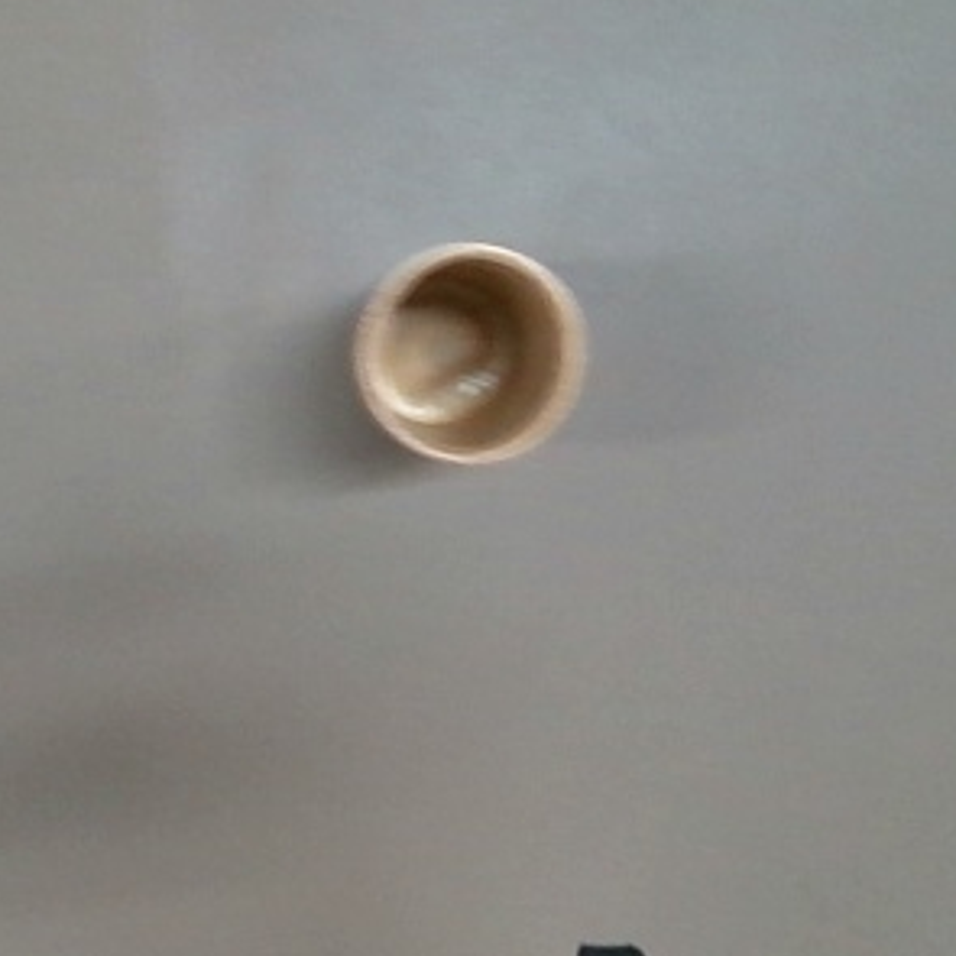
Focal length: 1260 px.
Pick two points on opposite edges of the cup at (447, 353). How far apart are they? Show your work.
True size ≈ 8.6 cm
Endpoints: (354, 353), (584, 353)
Apparent size = 584 - 354 = 230 px
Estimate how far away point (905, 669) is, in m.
0.61
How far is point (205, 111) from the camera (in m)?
0.57
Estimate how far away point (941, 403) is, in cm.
58.7
